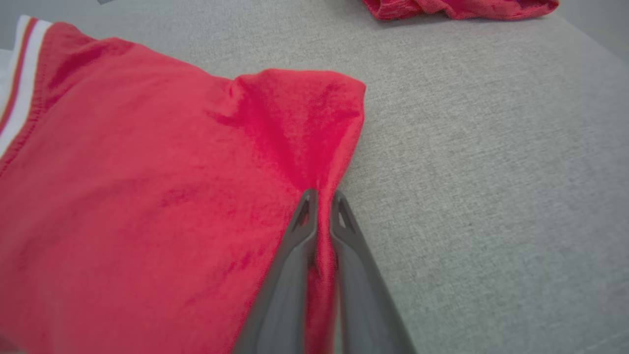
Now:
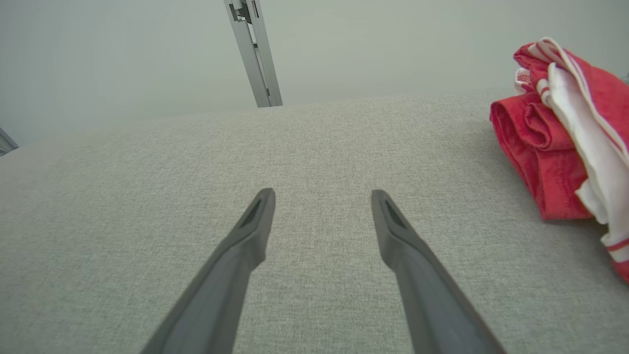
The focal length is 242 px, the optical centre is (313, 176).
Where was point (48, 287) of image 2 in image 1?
out of view
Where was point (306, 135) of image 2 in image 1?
[121, 12]
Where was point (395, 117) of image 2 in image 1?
out of view
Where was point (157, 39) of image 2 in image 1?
out of view
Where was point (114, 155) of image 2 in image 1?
out of view
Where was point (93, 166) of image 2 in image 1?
out of view
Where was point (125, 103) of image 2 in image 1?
out of view
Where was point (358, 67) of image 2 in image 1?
out of view
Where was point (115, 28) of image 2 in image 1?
out of view
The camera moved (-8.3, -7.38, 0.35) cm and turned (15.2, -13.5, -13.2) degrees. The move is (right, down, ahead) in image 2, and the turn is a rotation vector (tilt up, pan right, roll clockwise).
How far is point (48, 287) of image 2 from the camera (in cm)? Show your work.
In image 1: out of view, so can't triangulate
Depth by eye ~ 18.4 cm
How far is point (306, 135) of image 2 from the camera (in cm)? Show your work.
In image 1: (121, 12)
Lens distortion: too large to triangulate
Depth by eye ~ 29.4 cm
